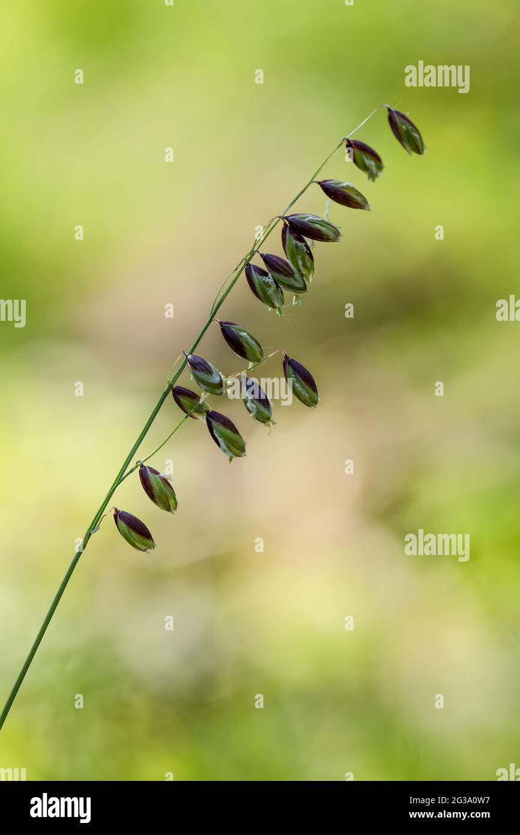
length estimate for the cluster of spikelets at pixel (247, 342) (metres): 0.07
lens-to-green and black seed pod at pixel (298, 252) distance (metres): 0.10
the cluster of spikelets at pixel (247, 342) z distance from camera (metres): 0.10
